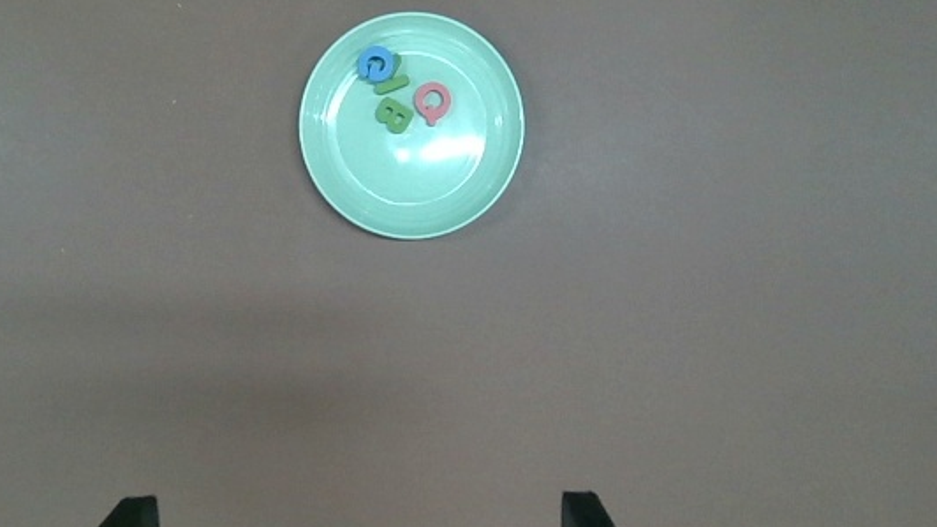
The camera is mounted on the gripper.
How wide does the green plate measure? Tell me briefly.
The green plate has a width of 20 cm.
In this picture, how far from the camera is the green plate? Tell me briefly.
The distance between the lens and the green plate is 62 cm.
